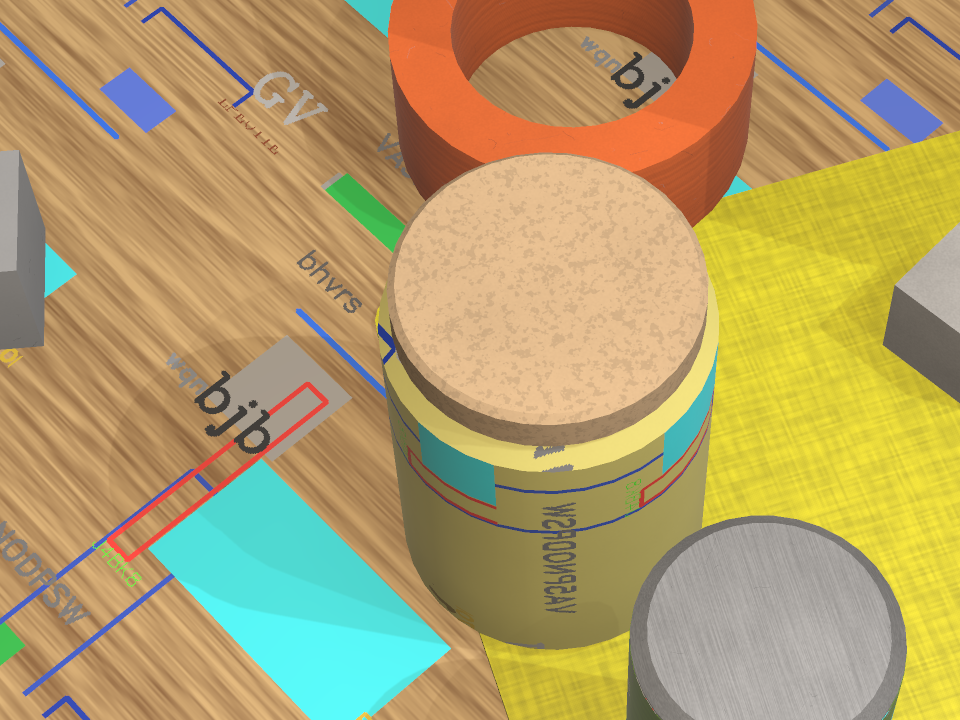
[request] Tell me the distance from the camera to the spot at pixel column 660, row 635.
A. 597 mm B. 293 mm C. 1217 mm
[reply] A. 597 mm
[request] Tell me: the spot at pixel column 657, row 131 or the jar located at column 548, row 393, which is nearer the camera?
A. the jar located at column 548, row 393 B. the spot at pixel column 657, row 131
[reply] A. the jar located at column 548, row 393
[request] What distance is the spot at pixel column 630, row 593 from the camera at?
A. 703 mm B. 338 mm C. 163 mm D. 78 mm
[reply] A. 703 mm
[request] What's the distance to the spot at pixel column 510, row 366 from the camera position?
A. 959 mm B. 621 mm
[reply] B. 621 mm
